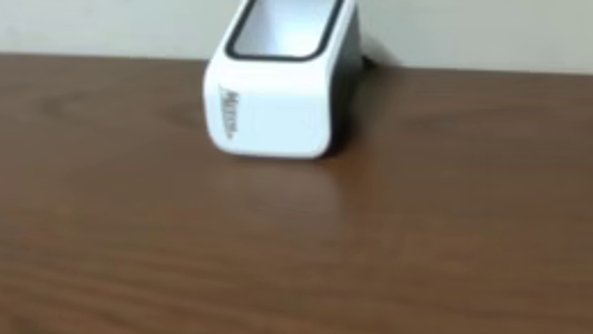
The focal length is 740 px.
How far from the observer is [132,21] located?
2.294 ft

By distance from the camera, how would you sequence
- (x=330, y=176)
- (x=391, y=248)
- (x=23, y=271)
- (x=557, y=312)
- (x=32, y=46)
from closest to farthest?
(x=557, y=312)
(x=391, y=248)
(x=23, y=271)
(x=330, y=176)
(x=32, y=46)

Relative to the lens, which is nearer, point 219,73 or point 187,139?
point 219,73

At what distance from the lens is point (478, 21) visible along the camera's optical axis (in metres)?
0.588

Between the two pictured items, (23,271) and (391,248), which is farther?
(23,271)

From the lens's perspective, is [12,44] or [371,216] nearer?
[371,216]

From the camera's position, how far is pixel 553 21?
22.24 inches

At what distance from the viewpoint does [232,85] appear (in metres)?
0.503

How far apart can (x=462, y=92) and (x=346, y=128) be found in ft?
0.349

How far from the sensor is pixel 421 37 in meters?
0.612

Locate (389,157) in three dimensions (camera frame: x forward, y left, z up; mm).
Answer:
(506, -65, 6)

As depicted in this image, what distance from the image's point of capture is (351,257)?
0.414 meters

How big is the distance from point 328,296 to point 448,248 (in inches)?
2.89

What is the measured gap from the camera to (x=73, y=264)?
0.448m

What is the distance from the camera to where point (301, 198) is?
0.475 m

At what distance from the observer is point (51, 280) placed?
1.436 feet

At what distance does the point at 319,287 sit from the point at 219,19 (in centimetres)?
34.2

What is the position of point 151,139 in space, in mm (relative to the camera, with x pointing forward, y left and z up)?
(577, 102, 20)

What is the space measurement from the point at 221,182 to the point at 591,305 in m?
0.256

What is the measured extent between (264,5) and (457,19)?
16.0 centimetres

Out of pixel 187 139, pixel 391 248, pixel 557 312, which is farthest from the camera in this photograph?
pixel 187 139

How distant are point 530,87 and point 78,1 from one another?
0.407 metres

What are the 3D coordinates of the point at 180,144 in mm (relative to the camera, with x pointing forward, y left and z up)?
(564, 80, 16)
